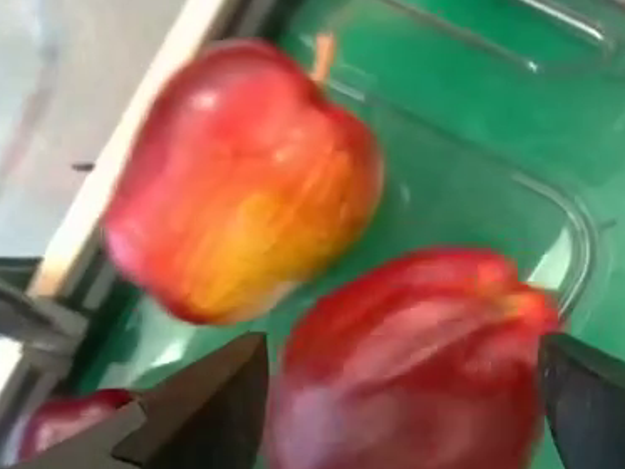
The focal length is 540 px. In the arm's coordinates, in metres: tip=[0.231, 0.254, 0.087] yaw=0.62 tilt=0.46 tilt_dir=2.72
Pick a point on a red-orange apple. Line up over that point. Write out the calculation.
Red-orange apple: pixel (242, 180)
Spot straight below the gripper: (451, 329)
Offset right in the picture ≈ -0.045 m
Offset up in the picture ≈ 0.042 m
Picture right, in the arm's axes = (cos(yaw), sin(yaw)) = (cos(0.62), sin(0.62)) = (0.814, 0.581)
Picture up, in the arm's axes = (-sin(yaw), cos(yaw)) = (-0.581, 0.814)
Move = offset right * picture right + offset up * picture up = -0.045 * (0.814, 0.581) + 0.042 * (-0.581, 0.814) = (-0.061, 0.008) m
Goal = tip + move = (0.231, 0.254) + (-0.061, 0.008) = (0.170, 0.262) m
Distance to move = sqrt((-0.061)^2 + 0.008^2) = 0.062 m
Already lined up (within 0.02 m)? 0.062 >= 0.02, so no
